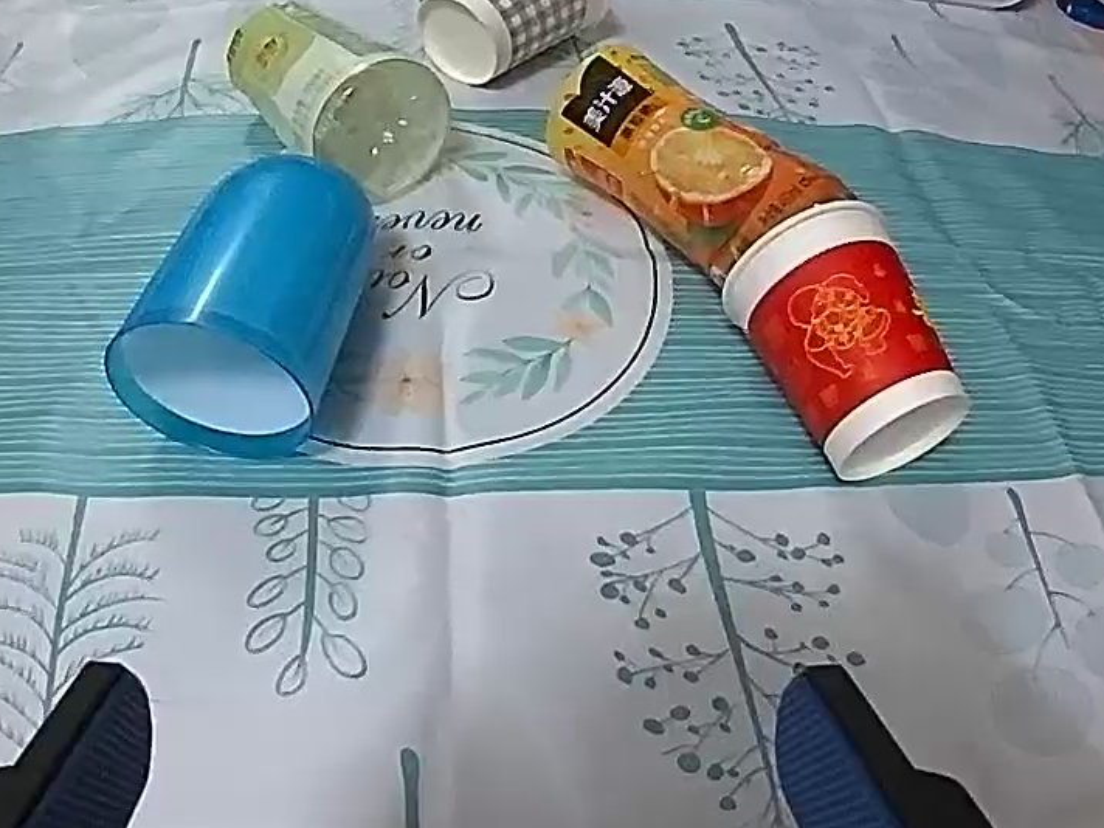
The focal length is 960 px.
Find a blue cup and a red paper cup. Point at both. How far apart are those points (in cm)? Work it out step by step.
Blue cup: pixel (228, 346), depth ≈ 28.2 cm
Red paper cup: pixel (824, 304), depth ≈ 29.4 cm
Difference in the image plane ≈ 19.0 cm
Depth difference = 29.4 - 28.2 = 1.2 cm
Straight-line distance = sqrt(difference in the image plane^2 + depth difference^2) = sqrt(19.0^2 + 1.2^2) = 19.0 cm
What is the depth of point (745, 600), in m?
0.287
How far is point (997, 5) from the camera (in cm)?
57.2
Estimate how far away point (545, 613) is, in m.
0.285
